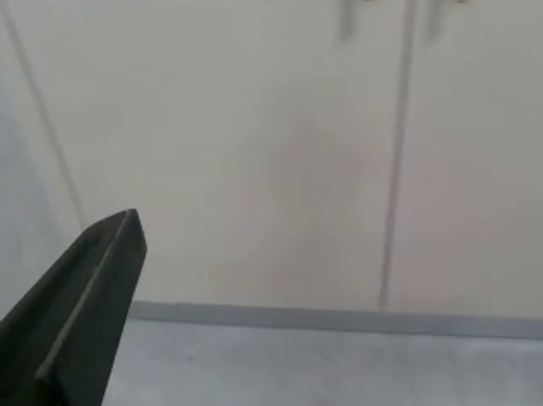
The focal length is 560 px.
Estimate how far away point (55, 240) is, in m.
0.72
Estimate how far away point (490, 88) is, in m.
0.57
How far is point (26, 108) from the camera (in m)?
0.62
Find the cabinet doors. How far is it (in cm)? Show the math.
Location: (280, 89)
Opposite edges: (55, 122), (394, 122)
Size in the image = 394 - 55 = 339 px
True size: about 38.3 cm
Depth = focal length * true size / size in the image = 560 * 38.3 / 339 = 63.3 cm
